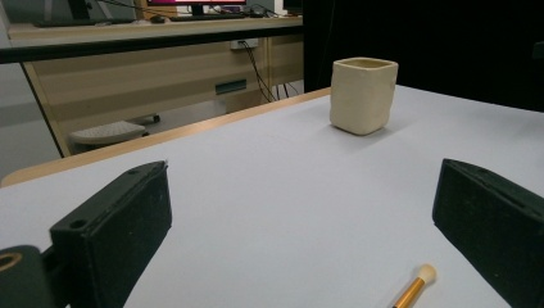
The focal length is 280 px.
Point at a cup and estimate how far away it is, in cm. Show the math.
Position in the image: (363, 82)
Opposite edges: (331, 91), (391, 99)
Apparent size = √((391 - 331)² + (99 - 91)²) = 61 px
True size ≈ 9.5 cm
Distance from the camera = focal length · true size / apparent size = 280 · 9.5 / 61 = 43.6 cm
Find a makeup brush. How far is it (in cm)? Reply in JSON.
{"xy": [425, 277], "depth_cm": 21.0}
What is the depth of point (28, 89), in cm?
111.5
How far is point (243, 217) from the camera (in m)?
0.282
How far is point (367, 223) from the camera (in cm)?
27.1
